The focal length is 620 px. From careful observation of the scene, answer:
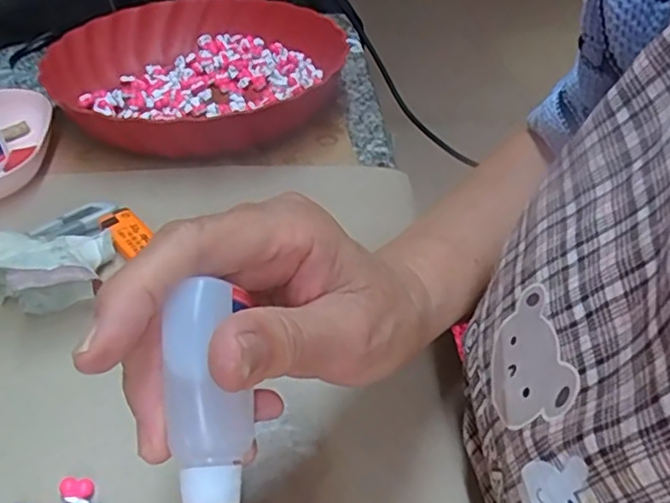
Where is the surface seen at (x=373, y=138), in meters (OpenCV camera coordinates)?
(0.031, -0.092, 0.503)

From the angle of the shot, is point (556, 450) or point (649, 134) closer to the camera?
point (556, 450)

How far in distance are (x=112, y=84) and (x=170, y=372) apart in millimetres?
490

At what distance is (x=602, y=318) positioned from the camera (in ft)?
0.62

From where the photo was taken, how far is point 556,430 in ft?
0.61

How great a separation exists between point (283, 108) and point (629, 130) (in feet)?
0.88

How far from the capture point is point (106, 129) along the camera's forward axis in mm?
429

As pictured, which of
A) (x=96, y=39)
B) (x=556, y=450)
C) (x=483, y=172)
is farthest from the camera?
(x=96, y=39)

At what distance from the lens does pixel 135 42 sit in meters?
0.57

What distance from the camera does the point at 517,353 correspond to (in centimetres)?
21.9

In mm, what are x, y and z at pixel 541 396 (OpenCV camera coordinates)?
(65, 46, 201)

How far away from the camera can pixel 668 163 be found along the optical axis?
7.70 inches

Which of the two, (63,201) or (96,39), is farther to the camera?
(96,39)

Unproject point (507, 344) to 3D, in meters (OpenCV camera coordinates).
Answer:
(0.062, 0.033, 0.227)

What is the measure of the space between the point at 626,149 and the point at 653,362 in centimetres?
8.6

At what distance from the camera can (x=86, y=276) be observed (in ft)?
1.07

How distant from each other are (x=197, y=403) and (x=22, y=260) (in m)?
0.20

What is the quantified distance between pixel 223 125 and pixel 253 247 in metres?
0.26

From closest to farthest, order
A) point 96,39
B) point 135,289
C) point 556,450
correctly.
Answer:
point 135,289
point 556,450
point 96,39

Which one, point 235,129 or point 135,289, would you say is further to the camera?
point 235,129

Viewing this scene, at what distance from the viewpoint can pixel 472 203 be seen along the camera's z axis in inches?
12.84

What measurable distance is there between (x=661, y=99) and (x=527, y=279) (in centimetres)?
7.4

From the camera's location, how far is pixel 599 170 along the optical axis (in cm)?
22.3
